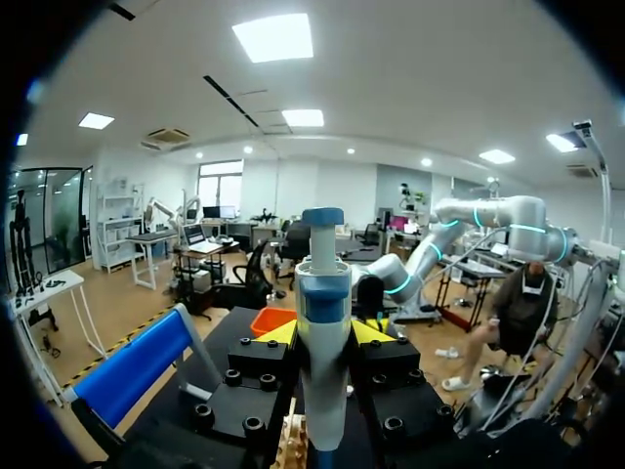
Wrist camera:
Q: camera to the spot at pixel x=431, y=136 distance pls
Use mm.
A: 2919 millimeters
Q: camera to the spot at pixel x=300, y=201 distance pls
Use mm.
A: 5305 millimeters
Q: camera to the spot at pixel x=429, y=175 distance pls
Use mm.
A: 5149 millimeters
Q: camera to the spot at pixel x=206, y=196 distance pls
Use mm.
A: 5480 millimeters
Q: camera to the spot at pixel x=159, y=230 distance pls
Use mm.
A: 2707 millimeters
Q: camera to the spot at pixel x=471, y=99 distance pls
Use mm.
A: 1448 millimeters
